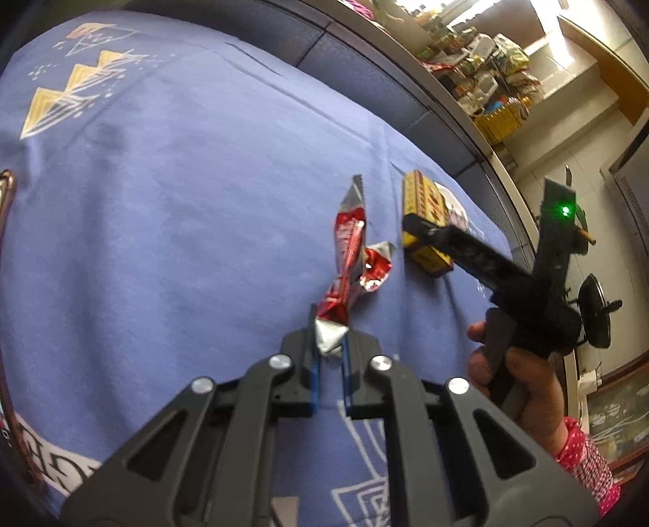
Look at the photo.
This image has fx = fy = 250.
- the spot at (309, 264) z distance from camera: 15.1 cm.
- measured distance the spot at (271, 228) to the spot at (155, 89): 14.9 cm.
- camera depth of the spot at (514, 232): 68.4 cm.
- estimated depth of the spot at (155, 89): 12.2 cm.
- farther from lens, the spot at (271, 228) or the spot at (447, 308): The spot at (447, 308).
